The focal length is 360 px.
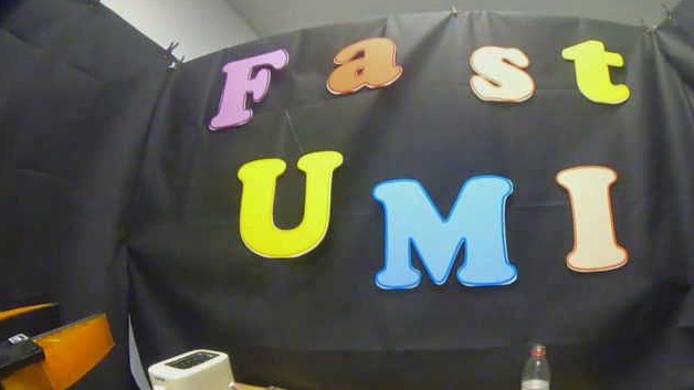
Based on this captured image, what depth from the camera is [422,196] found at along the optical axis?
0.905m

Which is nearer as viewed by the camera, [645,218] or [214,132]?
[645,218]

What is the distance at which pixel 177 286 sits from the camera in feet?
3.369

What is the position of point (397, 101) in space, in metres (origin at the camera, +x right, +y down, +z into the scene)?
(0.135, -0.322, 1.030)

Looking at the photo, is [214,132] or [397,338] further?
[214,132]

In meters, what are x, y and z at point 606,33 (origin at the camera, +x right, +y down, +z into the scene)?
(0.830, -0.720, 0.899)

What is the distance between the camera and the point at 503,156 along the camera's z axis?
0.873 meters

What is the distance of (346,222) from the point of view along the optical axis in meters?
0.955

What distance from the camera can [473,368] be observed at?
73.8 centimetres

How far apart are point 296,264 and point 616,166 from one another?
0.936m

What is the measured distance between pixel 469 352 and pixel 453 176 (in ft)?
1.711

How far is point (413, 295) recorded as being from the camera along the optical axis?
84.1 cm

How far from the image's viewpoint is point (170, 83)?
126.3 cm

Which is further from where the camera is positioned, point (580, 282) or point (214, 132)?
point (214, 132)

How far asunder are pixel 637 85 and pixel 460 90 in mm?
575

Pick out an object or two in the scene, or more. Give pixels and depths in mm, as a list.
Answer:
- small bottle (533, 387): 541 mm
- white toaster (192, 373): 657 mm

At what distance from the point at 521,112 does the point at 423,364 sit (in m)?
0.828

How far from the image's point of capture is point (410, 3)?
2.222 meters
